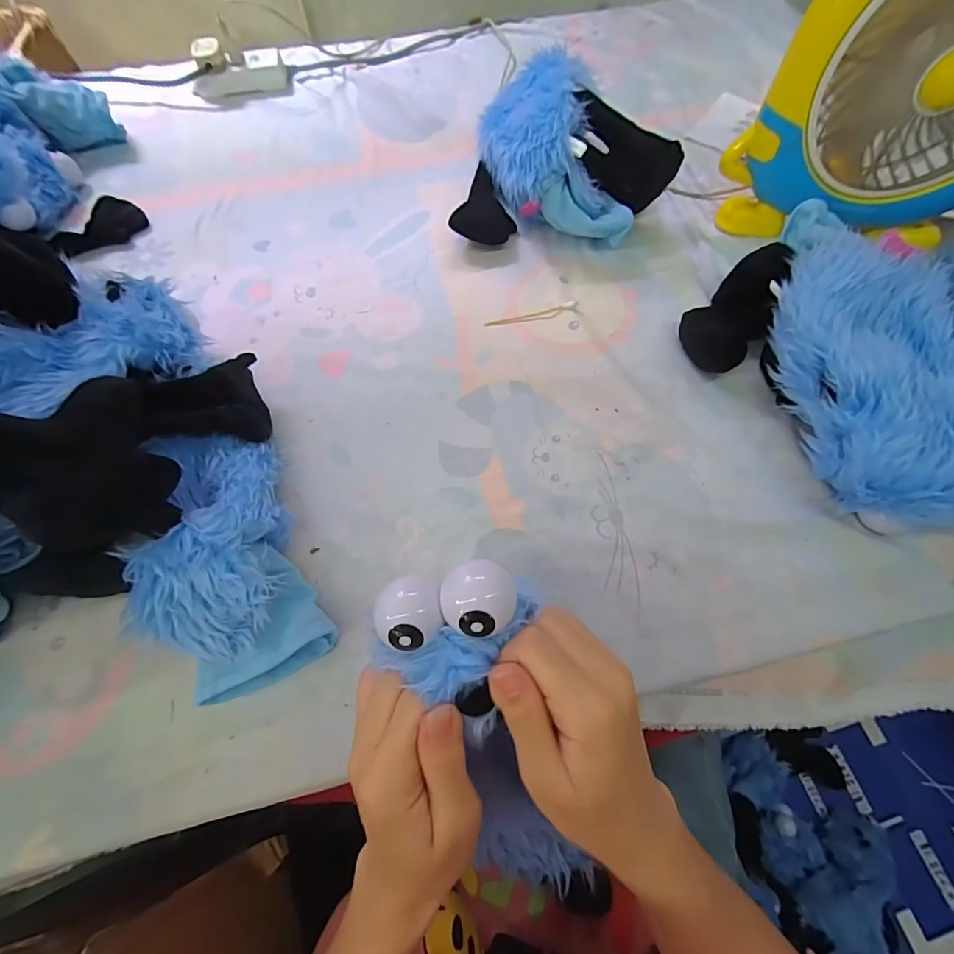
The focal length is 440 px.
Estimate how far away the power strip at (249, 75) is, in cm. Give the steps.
Opposite edges: (193, 88), (290, 76)
True span ≈ 14.0 cm
Apparent span = √((290 − 193)² + (88 − 76)²) = 98 px
Depth = focal length × true span ÷ apparent span = 440 × 14.0 ÷ 98 = 62.9 cm
